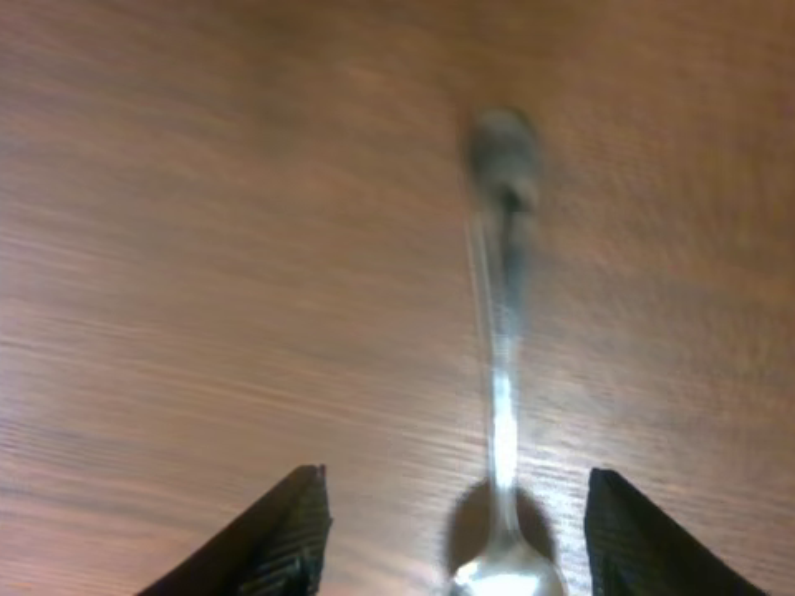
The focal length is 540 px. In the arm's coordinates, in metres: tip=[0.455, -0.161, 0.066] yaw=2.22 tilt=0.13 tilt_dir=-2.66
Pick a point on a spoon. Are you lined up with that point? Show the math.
Spoon: pixel (512, 571)
Where the gripper would land: (446, 339)
Error right in the picture ≈ 0.024 m
Error up in the picture ≈ -0.091 m
Picture right, in the arm's axes = (cos(yaw), sin(yaw)) = (cos(2.22), sin(2.22)) = (-0.605, 0.797)
Picture up, in the arm's axes = (-sin(yaw), cos(yaw)) = (-0.797, -0.605)
Move = error right · picture right + error up · picture up = 0.024 · (-0.605, 0.797) + (-0.091) · (-0.797, -0.605) = (0.058, 0.074) m
Target = tip + move = (0.455, -0.161) + (0.058, 0.074) = (0.513, -0.087) m
Length of the move = √(0.058² + 0.074²) = 0.094 m
Lined up (within 0.02 m)? 0.094 ≥ 0.02, so no
